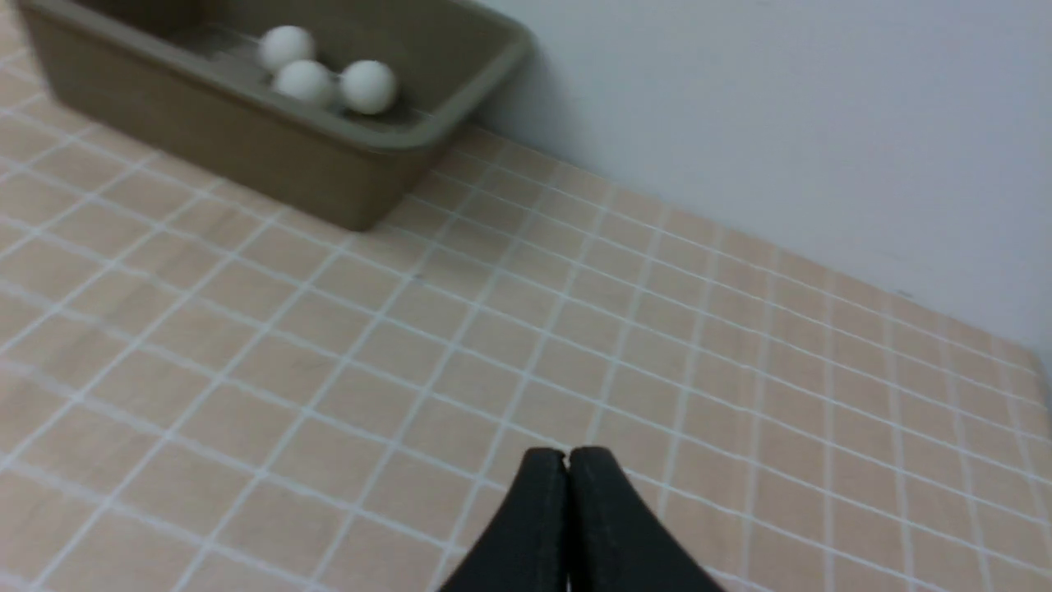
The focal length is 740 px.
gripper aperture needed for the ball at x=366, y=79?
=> 0.043 meters
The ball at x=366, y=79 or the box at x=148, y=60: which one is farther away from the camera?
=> the ball
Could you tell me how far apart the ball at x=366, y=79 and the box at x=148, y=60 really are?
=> 0.162 meters
